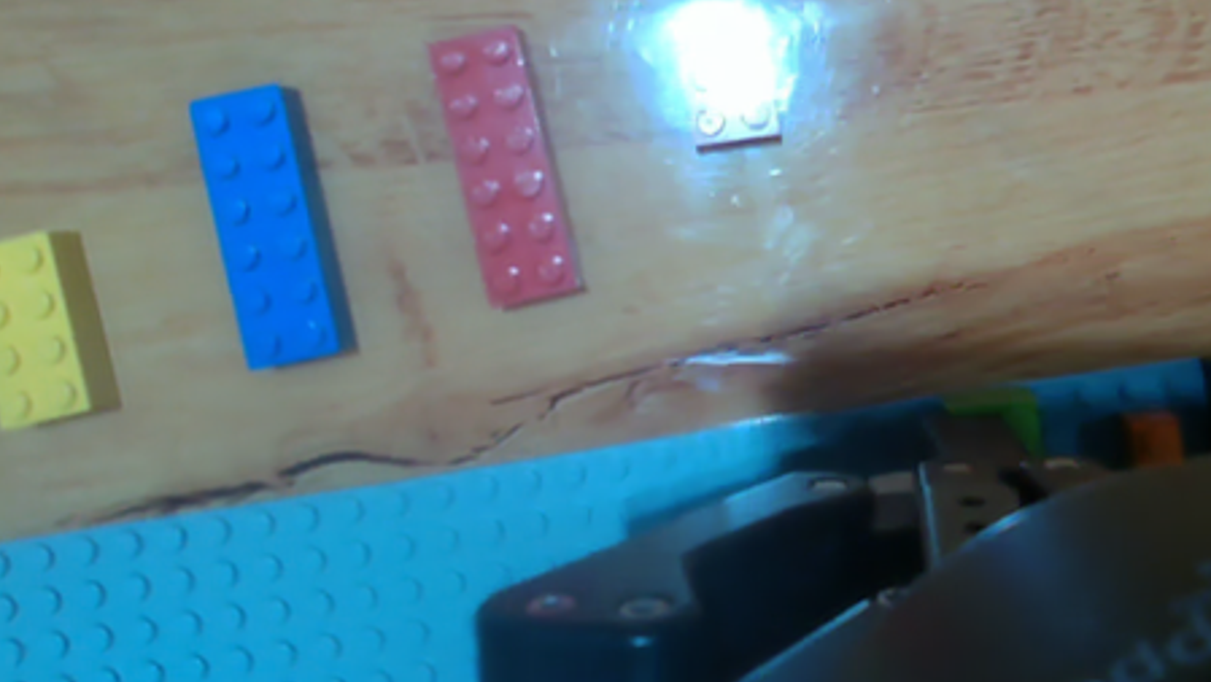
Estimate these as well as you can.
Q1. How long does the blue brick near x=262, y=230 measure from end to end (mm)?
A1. 48mm

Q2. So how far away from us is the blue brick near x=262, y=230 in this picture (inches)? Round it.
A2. 8in

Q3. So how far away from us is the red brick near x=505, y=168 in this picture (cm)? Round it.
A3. 22cm

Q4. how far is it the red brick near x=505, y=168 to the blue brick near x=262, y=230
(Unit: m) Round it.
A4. 0.04m

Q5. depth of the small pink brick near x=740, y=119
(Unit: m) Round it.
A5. 0.22m

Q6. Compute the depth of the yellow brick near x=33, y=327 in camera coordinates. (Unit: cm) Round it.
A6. 21cm

